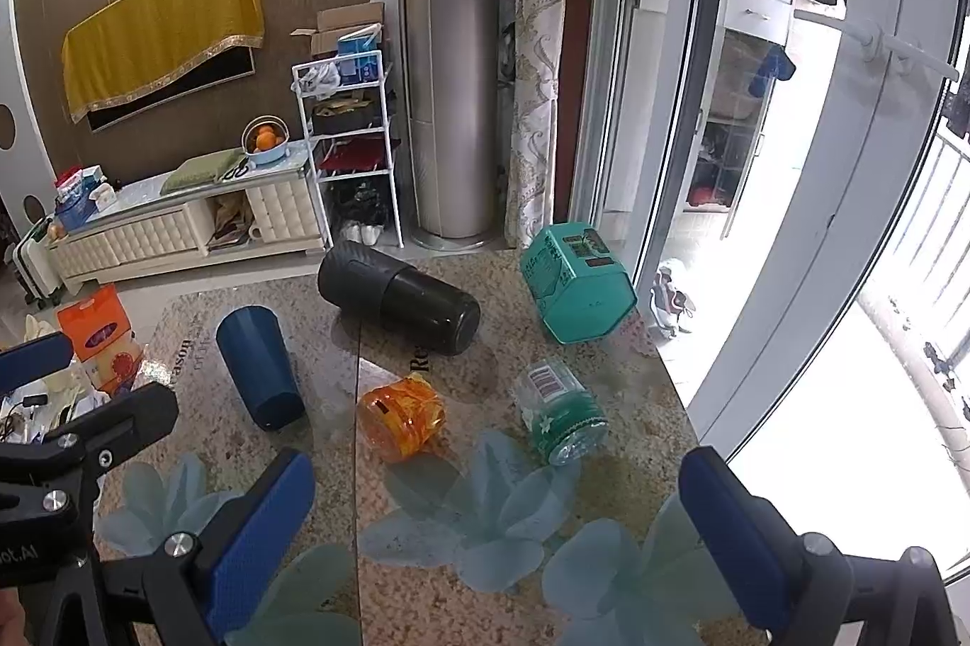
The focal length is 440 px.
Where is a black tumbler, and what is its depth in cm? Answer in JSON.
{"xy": [366, 282], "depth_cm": 42.9}
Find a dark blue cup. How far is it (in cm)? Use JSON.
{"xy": [252, 346], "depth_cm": 37.3}
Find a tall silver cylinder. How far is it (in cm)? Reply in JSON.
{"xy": [441, 132], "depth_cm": 146.9}
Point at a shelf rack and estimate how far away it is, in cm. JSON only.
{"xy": [323, 218], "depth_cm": 164.4}
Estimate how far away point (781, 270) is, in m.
0.593
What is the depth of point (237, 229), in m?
1.716
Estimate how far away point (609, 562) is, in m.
0.308
